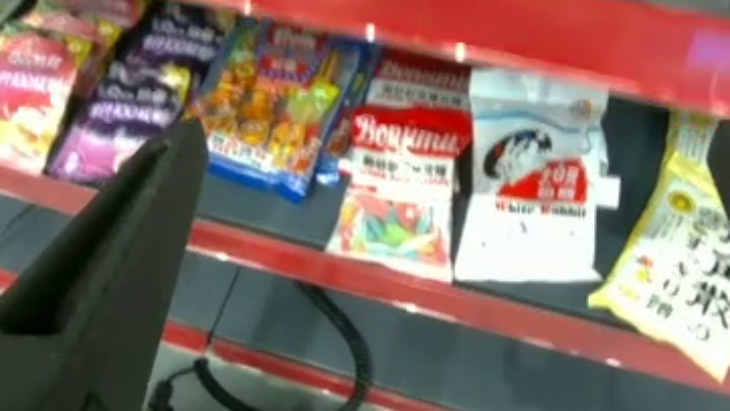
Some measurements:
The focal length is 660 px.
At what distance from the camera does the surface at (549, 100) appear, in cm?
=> It's roughly 67.8 centimeters from the lens.
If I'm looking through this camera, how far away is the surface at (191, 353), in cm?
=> I'd say 114.5 centimeters.
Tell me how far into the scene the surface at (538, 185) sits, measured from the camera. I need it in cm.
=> The surface at (538, 185) sits about 65.2 centimeters away.
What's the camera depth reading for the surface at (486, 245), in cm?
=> Roughly 65.3 centimeters from the viewpoint.
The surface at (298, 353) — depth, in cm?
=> Estimated at 106.2 centimeters.
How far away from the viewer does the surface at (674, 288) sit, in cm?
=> Around 61.4 centimeters.
